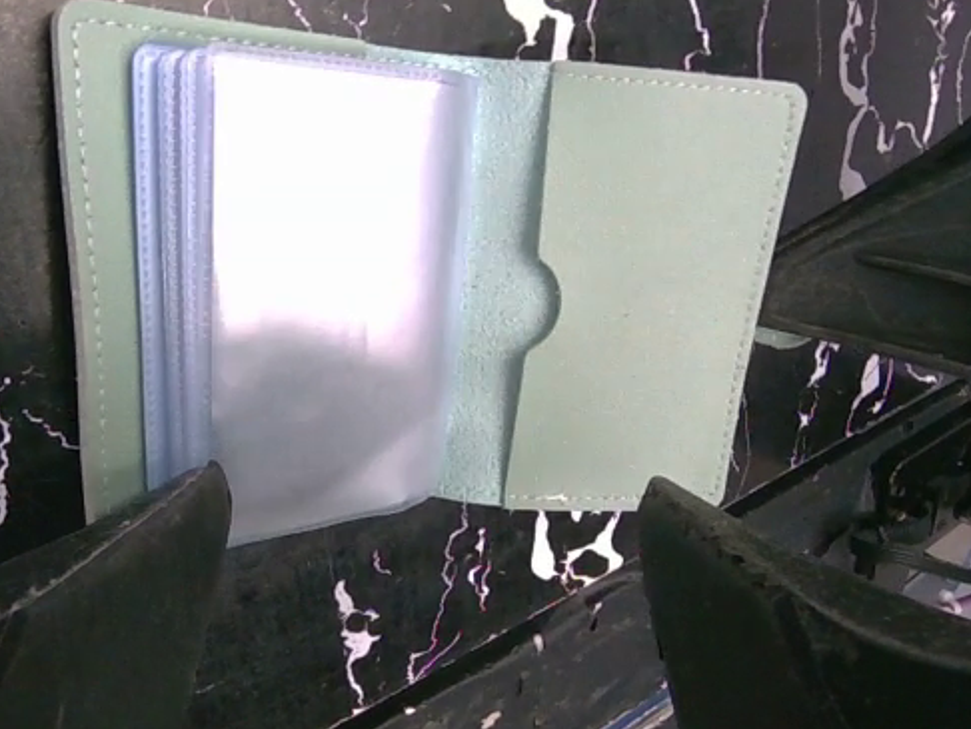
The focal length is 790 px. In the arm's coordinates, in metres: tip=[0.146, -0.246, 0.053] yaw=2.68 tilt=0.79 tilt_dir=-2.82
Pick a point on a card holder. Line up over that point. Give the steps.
Card holder: pixel (618, 194)
Spot straight below the gripper: (357, 447)
Error right in the picture ≈ 0.058 m
Error up in the picture ≈ 0.051 m
Picture right, in the arm's axes = (cos(yaw), sin(yaw)) = (cos(2.68), sin(2.68)) = (-0.895, 0.445)
Picture up, in the arm's axes = (-sin(yaw), cos(yaw)) = (-0.445, -0.895)
Move = error right × picture right + error up × picture up = 0.058 × (-0.895, 0.445) + 0.051 × (-0.445, -0.895) = (-0.075, -0.020) m
Target = tip + move = (0.146, -0.246) + (-0.075, -0.020) = (0.071, -0.266) m
Distance to move = √((-0.075)² + (-0.020)²) = 0.078 m
Lined up to begin with (within 0.02 m)? 0.078 ≥ 0.02, so no
